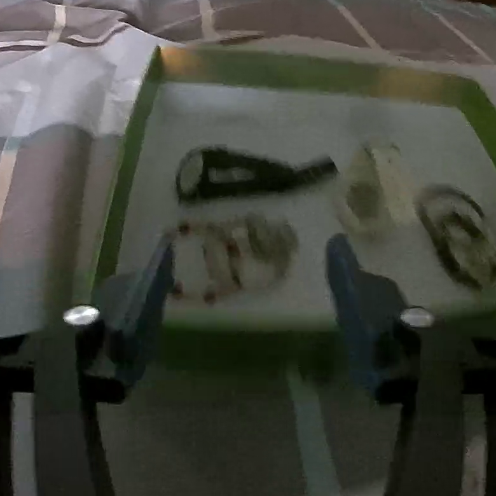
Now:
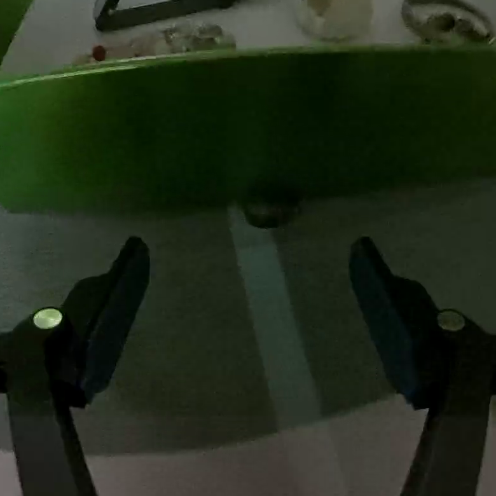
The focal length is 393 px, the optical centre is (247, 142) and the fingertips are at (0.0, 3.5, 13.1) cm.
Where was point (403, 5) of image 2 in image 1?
[420, 195]
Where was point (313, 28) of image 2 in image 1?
[351, 225]
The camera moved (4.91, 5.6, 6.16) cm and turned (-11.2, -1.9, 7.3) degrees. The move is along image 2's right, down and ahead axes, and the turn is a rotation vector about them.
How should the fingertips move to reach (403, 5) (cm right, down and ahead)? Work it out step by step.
Same point in image 1: (420, 195)
Lens distortion: too large to triangulate
Depth ~ 21.5 cm
Right of the camera ~ 9.5 cm
Down from the camera ~ -8.3 cm
Offset = (right, down, depth) - fingertips = (9.5, -8.3, 21.5) - (0.0, 3.5, 13.1) = (9.5, -11.8, 8.4) cm
Between the fingers? no
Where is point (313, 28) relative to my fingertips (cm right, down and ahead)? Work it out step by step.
Same point in image 1: (351, 225)
Lens distortion: too large to triangulate
Depth ~ 19.9 cm
Right of the camera ~ 3.5 cm
Down from the camera ~ -6.0 cm
Offset = (right, down, depth) - fingertips = (3.5, -6.0, 19.9) - (0.0, 3.5, 13.1) = (3.5, -9.5, 6.8) cm
Between the fingers? no
